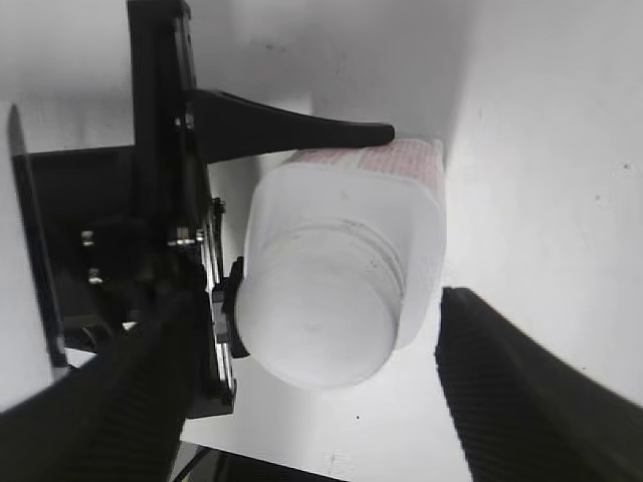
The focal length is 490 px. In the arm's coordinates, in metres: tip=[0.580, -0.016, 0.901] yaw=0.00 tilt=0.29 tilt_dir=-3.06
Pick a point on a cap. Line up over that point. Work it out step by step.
Cap: pixel (315, 315)
Going straight down, the gripper lands at: (318, 326)
Gap right in the image ~ 0.001 m
Gap up in the image ~ 0.009 m
Image right, in the arm's axes = (cos(yaw), sin(yaw)) = (cos(0.00), sin(0.00)) = (1.000, 0.000)
Image up, in the arm's axes = (-sin(yaw), cos(yaw)) = (0.000, 1.000)
Move = gap right * image right + gap up * image up = 0.001 * (1.000, 0.000) + 0.009 * (0.000, 1.000) = (0.001, 0.009) m
New position = tip + move = (0.580, -0.016) + (0.001, 0.009) = (0.581, -0.007) m
Length of the move = sqrt(0.001**2 + 0.009**2) = 0.009 m
Already lined up (within 0.02 m)? 0.009 < 0.02, so yes
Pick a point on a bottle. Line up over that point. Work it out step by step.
Bottle: pixel (403, 200)
Going straight down, the gripper lands at: (318, 326)
Gap right in the image ~ 0.016 m
Gap up in the image ~ 0.025 m
Image right, in the arm's axes = (cos(yaw), sin(yaw)) = (cos(0.00), sin(0.00)) = (1.000, 0.000)
Image up, in the arm's axes = (-sin(yaw), cos(yaw)) = (0.000, 1.000)
Move = gap right * image right + gap up * image up = 0.016 * (1.000, 0.000) + 0.025 * (0.000, 1.000) = (0.016, 0.025) m
New position = tip + move = (0.580, -0.016) + (0.016, 0.025) = (0.596, 0.009) m
Length of the move = sqrt(0.016**2 + 0.025**2) = 0.030 m
Already lined up (within 0.02 m)? 0.030 >= 0.02, so no
